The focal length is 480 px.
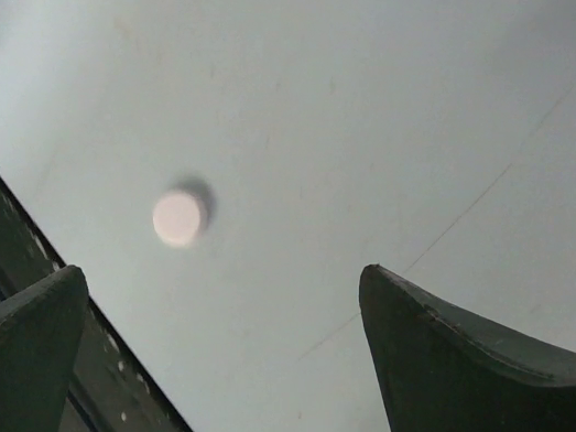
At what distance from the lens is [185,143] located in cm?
35.1

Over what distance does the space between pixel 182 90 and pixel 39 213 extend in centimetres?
15.8

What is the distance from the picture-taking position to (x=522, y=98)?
31.2 centimetres

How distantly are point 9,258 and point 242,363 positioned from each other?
0.710 ft

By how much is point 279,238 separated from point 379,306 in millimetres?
206

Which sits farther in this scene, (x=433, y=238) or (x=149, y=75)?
(x=149, y=75)

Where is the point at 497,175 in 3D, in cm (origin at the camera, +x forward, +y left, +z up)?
(31.3, -12.8, 2.5)

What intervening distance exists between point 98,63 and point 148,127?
0.072 meters

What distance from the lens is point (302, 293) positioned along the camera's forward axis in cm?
33.1

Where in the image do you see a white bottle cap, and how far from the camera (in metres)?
[178,217], 0.347 metres

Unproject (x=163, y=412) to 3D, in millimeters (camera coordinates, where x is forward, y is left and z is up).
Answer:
(343, 93, -147)

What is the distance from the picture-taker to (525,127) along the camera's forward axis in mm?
311

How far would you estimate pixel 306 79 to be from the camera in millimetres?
336

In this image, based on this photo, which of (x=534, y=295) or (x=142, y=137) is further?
(x=142, y=137)

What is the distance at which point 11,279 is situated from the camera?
1.213ft

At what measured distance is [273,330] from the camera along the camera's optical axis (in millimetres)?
334

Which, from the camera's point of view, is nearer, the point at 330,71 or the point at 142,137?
the point at 330,71

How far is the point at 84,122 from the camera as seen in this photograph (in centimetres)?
36.6
